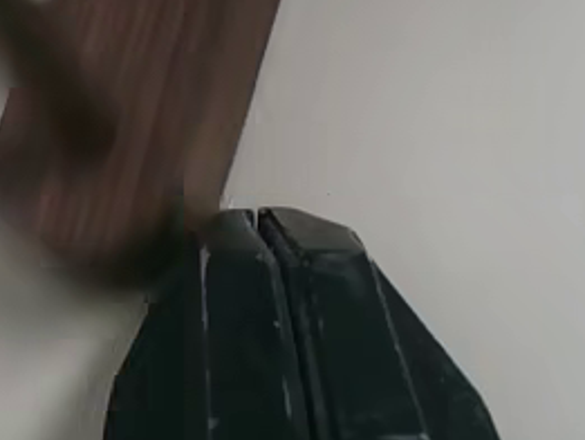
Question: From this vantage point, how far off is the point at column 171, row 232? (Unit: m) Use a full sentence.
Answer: The depth of the point at column 171, row 232 is 0.095 m.

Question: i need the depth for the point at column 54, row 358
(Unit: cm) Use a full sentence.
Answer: The z-distance from the camera to the point at column 54, row 358 is 10.7 cm.

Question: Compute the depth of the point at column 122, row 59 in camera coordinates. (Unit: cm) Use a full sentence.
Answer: Seen from the camera, the point at column 122, row 59 lies at a depth of 10.5 cm.

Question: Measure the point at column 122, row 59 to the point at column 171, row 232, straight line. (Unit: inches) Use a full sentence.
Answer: The Euclidean distance from the point at column 122, row 59 to the point at column 171, row 232 measures 1.0 in.

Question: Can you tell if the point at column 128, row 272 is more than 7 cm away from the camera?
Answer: yes

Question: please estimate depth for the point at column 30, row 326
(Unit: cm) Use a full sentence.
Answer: From the lens, the point at column 30, row 326 is about 10.9 cm away.

